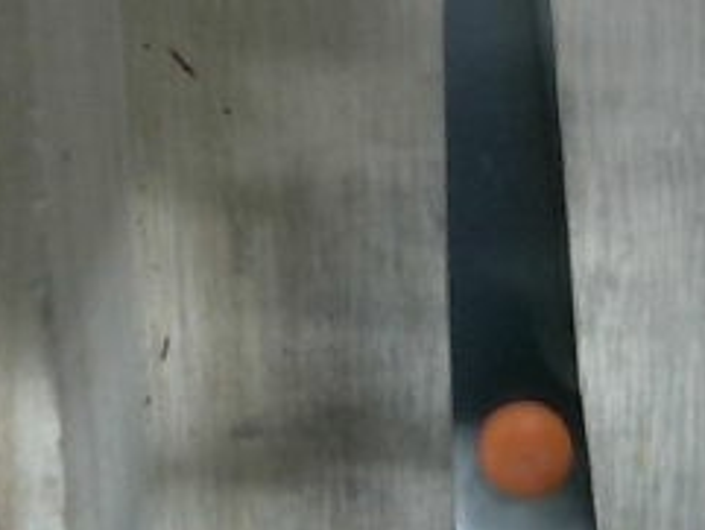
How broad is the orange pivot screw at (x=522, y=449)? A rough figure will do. about 1 cm
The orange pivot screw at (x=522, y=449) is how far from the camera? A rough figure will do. about 15 cm
